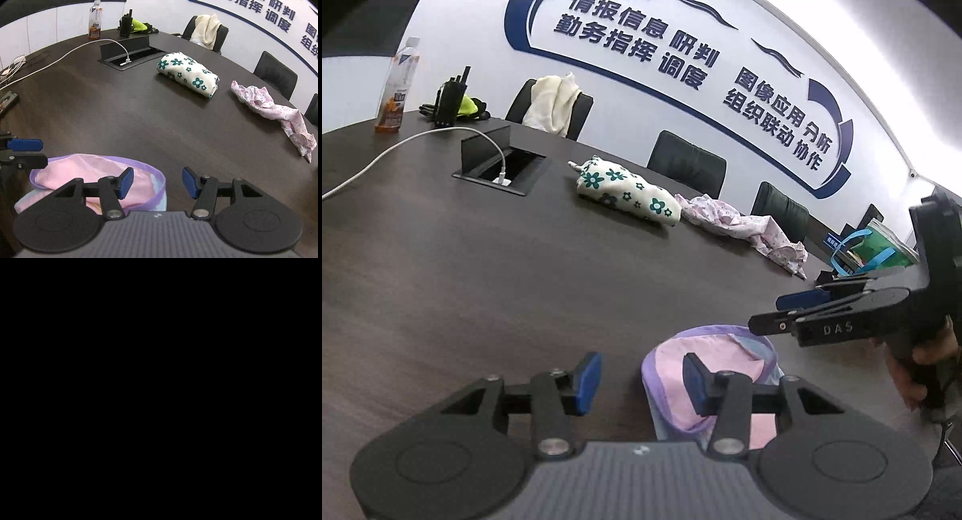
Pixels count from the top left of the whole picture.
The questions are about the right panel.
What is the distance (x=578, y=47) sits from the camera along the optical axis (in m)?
1.81

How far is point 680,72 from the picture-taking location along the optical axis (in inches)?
81.63

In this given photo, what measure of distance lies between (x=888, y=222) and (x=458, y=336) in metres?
5.05

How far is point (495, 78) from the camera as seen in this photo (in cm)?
181.2

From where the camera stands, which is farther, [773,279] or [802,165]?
[802,165]

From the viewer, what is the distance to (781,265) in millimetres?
729

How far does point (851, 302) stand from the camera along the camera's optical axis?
0.567 feet

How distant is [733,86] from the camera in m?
2.18

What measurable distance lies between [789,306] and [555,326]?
0.20 metres

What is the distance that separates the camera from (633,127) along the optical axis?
7.615 ft

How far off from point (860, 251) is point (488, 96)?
2.77 m

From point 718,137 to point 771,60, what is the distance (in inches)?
40.85

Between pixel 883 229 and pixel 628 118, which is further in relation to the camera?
pixel 628 118

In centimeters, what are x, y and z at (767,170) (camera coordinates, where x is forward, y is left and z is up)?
(271.8, -129.7, 123.3)

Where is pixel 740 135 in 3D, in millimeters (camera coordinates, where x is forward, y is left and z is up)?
(2475, -937, 1480)

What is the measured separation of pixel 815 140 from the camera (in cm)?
254.6

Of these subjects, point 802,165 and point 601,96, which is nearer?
point 601,96

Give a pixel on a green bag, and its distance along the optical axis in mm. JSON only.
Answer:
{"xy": [878, 250], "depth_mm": 661}
